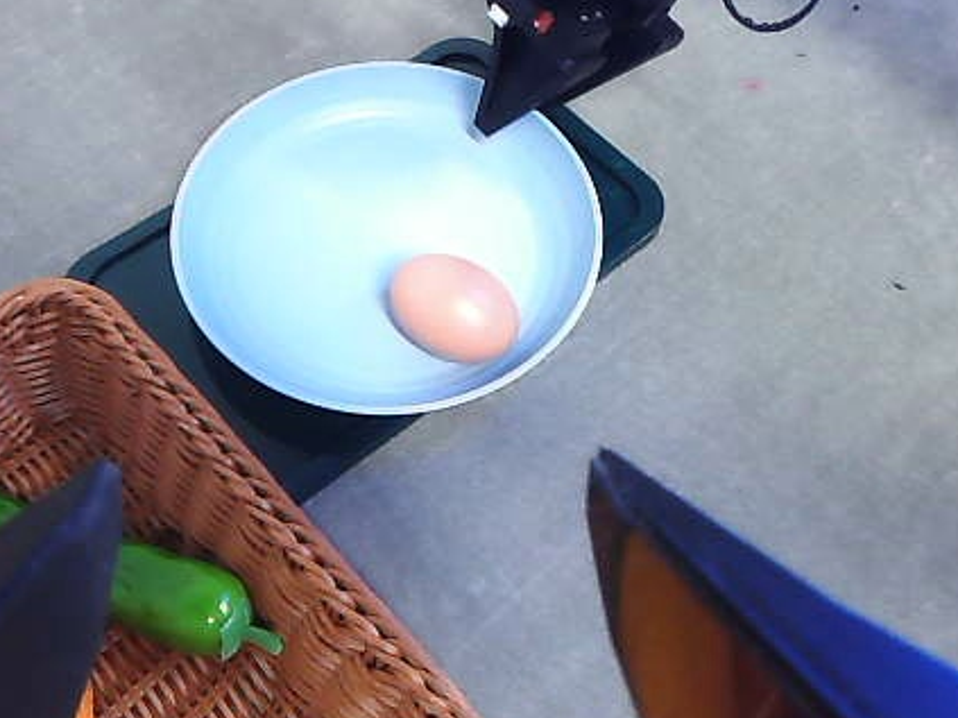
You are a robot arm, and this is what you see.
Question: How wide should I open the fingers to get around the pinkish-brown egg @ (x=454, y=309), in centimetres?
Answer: 6.5 cm

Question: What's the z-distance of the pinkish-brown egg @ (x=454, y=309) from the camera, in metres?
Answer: 0.464 m

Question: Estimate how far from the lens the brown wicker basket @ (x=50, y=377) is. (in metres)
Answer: 0.443 m

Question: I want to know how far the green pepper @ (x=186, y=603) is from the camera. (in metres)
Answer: 0.371 m

